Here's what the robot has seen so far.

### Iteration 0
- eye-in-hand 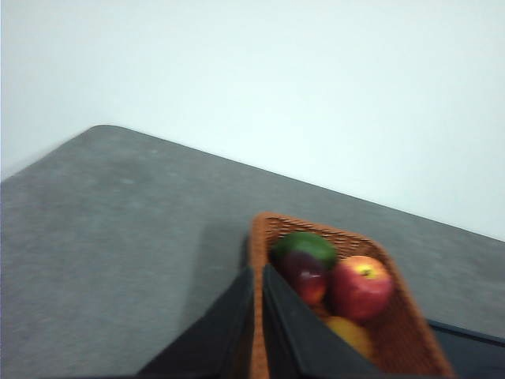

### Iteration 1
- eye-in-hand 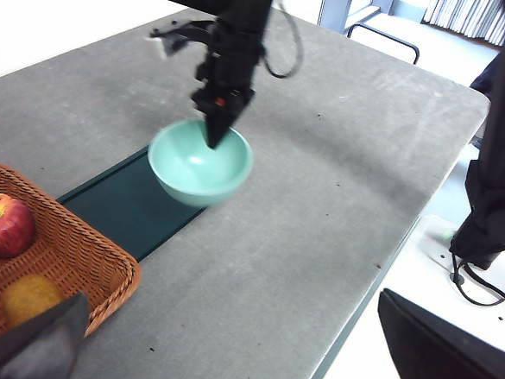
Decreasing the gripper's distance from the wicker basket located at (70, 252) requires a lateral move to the left.
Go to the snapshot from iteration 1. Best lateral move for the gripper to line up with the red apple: left.
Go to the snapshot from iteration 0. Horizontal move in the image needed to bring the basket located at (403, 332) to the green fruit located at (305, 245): left.
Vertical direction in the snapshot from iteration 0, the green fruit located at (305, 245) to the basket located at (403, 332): down.
